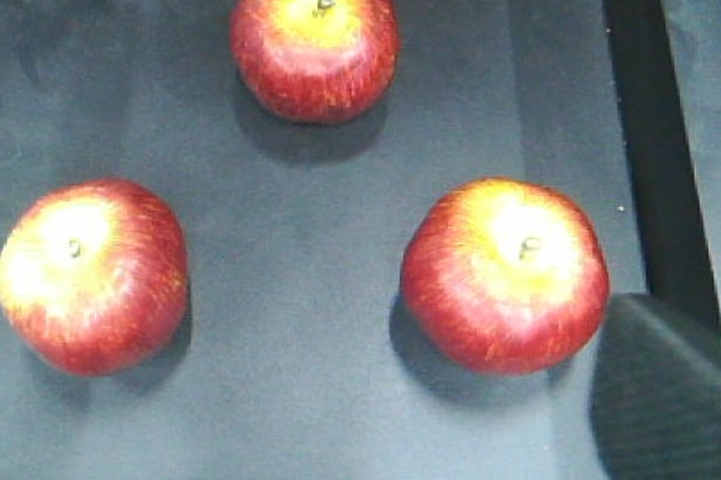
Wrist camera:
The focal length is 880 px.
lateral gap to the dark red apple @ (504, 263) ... Right by 3.3 inches
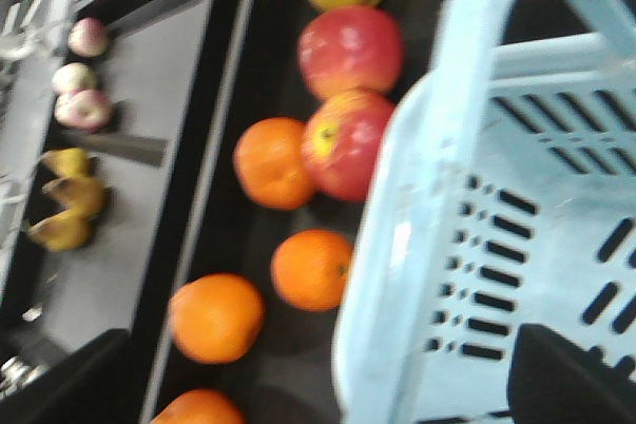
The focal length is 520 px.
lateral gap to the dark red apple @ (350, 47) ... Right by 1.1 inches
